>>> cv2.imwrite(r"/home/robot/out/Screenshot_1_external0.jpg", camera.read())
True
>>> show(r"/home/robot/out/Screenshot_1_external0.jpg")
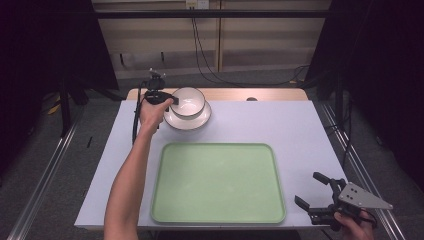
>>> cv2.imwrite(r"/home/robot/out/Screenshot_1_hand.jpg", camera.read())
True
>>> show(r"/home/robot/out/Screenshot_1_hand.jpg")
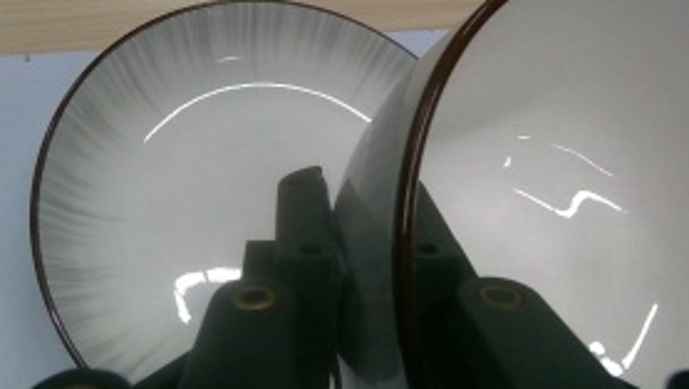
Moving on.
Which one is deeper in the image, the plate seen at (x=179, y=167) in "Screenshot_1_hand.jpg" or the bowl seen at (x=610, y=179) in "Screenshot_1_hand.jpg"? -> the plate
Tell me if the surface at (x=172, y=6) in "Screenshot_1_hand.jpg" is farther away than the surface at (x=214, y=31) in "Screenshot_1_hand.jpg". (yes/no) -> yes
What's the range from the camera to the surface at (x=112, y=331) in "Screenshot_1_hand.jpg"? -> 16.3 cm
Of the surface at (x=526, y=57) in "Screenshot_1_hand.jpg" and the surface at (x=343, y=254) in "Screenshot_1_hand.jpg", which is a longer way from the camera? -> the surface at (x=526, y=57) in "Screenshot_1_hand.jpg"
